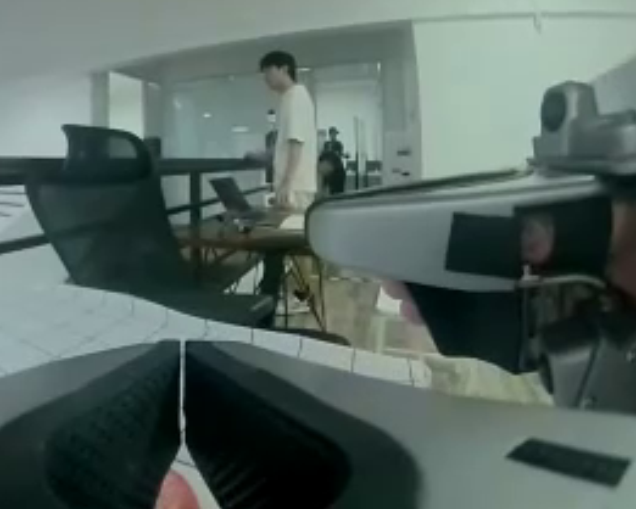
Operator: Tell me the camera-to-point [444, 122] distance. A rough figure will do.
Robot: Its depth is about 293 centimeters.
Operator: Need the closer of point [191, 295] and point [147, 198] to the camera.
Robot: Point [191, 295] is closer.
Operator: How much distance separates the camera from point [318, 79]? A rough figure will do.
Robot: Roughly 467 centimeters from the viewpoint.
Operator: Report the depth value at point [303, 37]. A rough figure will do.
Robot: Approximately 299 centimeters.
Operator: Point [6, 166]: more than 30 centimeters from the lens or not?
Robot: Yep
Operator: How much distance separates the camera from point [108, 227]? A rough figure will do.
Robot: Estimated at 86 centimeters.
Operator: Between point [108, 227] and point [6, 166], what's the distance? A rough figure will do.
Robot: It's about 31 centimeters.
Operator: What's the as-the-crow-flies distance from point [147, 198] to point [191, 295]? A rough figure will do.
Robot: approx 59 centimeters
